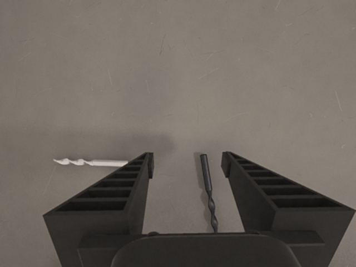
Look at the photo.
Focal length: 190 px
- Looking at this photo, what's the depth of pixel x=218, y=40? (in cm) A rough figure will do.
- 17 cm.
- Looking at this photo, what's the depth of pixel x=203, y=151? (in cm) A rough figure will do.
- 18 cm.
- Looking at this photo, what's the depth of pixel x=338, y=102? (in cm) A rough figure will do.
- 16 cm.
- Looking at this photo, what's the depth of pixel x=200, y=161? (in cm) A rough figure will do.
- 18 cm.
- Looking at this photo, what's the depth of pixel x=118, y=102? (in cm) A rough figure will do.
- 19 cm.
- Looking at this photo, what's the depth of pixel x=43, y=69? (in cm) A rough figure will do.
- 21 cm.
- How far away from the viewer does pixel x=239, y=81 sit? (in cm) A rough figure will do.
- 17 cm.
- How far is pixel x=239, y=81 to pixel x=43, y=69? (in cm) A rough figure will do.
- 21 cm.
